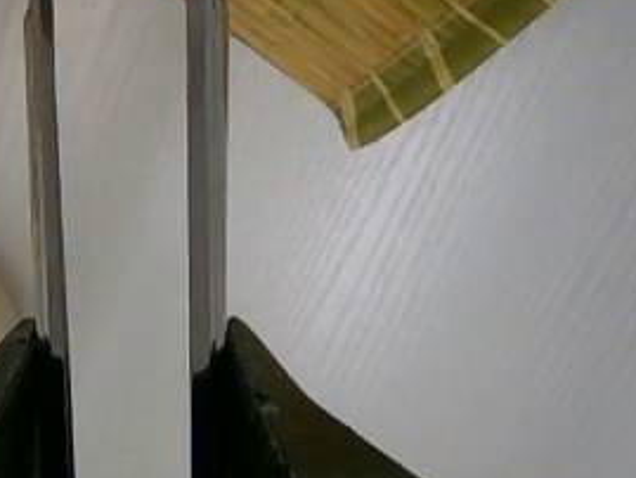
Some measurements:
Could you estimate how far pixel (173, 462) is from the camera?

35.5 cm.

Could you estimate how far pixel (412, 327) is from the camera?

33.5 cm.

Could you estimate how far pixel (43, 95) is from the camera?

29.9 cm.

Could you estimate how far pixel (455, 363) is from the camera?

34.0 cm.

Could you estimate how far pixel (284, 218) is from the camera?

31.8 cm.

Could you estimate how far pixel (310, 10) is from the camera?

26.8 cm.

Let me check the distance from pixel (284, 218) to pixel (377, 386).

7.2 cm.

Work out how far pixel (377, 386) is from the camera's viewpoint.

34.3 cm.

